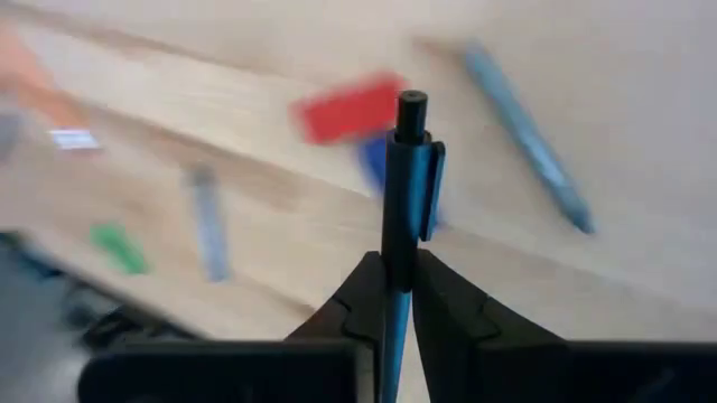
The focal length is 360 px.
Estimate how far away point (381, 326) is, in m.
0.063
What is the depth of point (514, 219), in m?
0.163
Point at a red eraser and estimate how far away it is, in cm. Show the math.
Position in the image: (350, 112)
Edge pixels: (345, 87), (363, 137)
Size in the image = √((363 − 345)² + (137 − 87)²) = 53 px
Physical size ≈ 2.4 cm
Distance = focal length × physical size / size in the image = 360 × 2.4 / 53 = 16.3 cm
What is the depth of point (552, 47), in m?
0.128
